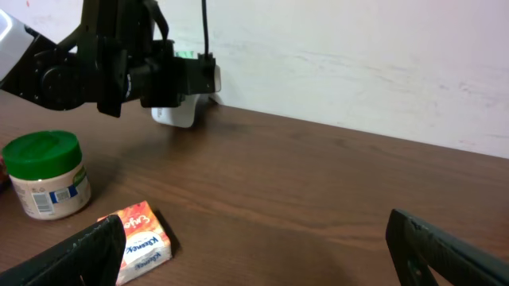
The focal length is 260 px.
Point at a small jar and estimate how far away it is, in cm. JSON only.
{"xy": [46, 171], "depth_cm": 25.2}
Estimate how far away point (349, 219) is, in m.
0.341
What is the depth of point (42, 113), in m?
0.494
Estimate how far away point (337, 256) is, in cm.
28.9
